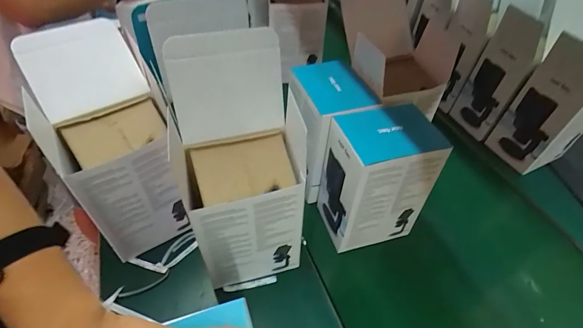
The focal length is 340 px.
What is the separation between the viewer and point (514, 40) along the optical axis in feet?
2.354

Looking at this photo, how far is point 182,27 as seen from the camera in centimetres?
47.2

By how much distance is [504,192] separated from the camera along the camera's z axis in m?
0.813

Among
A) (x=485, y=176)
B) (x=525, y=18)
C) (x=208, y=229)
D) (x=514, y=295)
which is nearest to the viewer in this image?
(x=208, y=229)

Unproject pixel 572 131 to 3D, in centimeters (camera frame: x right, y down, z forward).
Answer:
(58.6, -6.7, 70.8)

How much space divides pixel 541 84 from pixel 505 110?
0.101 m

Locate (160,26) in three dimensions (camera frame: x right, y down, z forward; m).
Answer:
(-0.182, -0.191, 0.471)

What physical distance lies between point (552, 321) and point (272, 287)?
93.0 cm

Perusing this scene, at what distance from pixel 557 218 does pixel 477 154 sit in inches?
9.04

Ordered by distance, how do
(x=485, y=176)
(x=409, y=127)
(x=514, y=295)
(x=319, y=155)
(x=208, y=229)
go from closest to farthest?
(x=208, y=229)
(x=409, y=127)
(x=319, y=155)
(x=485, y=176)
(x=514, y=295)

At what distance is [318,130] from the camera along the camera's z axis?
22.86 inches

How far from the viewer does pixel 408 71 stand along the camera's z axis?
632mm

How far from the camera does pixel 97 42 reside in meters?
0.533

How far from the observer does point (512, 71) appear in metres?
0.727

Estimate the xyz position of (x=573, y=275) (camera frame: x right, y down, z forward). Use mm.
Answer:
(764, 303, 921)

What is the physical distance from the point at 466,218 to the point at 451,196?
3.04 inches

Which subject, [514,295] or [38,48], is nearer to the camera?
[38,48]

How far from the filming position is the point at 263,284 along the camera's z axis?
57.9 cm

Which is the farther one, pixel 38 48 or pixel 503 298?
pixel 503 298

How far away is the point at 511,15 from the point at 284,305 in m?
0.719

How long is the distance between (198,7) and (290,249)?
1.243 ft

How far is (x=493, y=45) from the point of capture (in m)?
0.766

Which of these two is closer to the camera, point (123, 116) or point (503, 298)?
point (123, 116)
